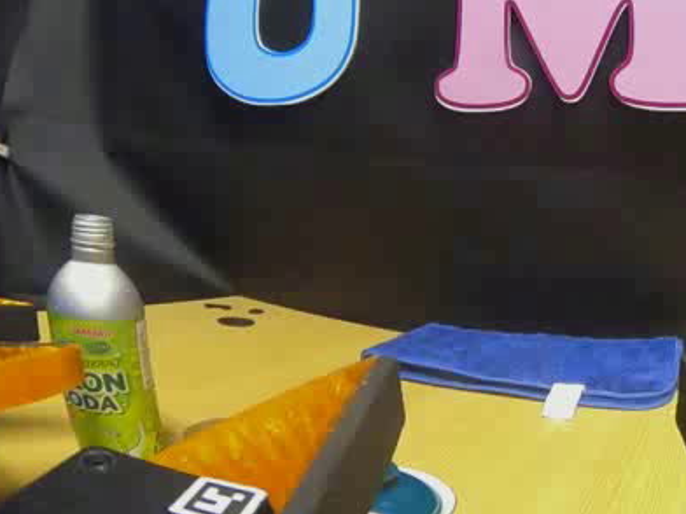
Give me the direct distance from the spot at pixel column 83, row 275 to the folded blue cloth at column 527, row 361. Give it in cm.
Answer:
About 44.0 centimeters, straight-line.
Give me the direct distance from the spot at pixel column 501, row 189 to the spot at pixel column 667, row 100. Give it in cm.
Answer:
About 22.2 centimeters, straight-line.
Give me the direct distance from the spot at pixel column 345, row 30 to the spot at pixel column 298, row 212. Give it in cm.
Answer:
About 29.4 centimeters, straight-line.
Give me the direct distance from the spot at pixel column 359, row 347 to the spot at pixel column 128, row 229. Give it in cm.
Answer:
About 61.0 centimeters, straight-line.
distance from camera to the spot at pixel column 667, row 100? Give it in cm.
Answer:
Maybe 47.2 centimeters.
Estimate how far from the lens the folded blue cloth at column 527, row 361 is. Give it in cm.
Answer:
Estimated at 56.7 centimeters.
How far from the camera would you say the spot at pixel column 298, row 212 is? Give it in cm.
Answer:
81.2 centimeters, roughly.
